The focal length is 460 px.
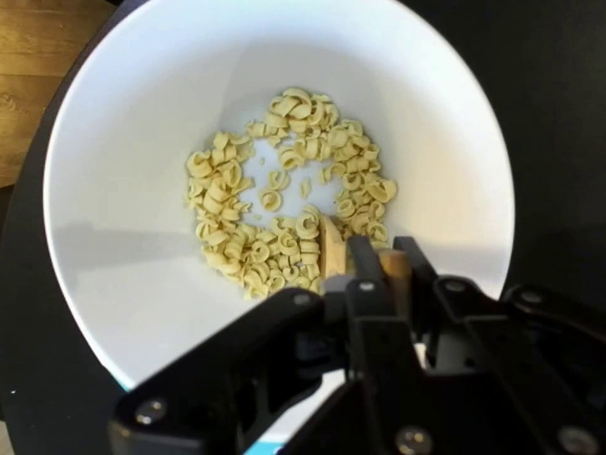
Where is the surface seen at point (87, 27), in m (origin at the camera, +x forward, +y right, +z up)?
(1.155, -0.537, 0.498)

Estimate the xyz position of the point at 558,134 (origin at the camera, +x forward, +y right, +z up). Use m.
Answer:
(0.420, 0.232, 0.084)

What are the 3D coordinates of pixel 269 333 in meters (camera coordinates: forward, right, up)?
(0.108, -0.008, -0.025)

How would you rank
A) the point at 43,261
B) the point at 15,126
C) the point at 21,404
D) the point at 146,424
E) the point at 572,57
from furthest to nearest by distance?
the point at 15,126 > the point at 21,404 > the point at 43,261 > the point at 572,57 > the point at 146,424

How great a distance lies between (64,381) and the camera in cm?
49.6

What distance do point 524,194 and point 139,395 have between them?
0.42 meters

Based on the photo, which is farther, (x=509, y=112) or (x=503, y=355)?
(x=509, y=112)

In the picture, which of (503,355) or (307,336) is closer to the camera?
(503,355)

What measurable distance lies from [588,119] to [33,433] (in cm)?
65.1

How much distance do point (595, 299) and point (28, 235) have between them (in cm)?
56.5

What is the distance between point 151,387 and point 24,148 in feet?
4.54

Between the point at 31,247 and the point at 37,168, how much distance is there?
0.265ft

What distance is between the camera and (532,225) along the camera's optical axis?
44.2 cm

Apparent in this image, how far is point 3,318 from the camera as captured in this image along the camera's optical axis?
0.48 metres

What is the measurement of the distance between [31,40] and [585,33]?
1.24 metres

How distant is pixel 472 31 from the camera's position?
0.40m

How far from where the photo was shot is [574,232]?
17.41 inches

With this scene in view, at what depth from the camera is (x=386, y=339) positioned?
0.10 meters

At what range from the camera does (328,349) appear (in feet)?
0.41

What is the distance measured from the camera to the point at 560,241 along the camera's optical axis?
44.5cm

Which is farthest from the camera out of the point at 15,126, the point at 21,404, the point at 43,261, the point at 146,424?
the point at 15,126

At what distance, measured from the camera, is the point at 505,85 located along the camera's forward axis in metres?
0.41
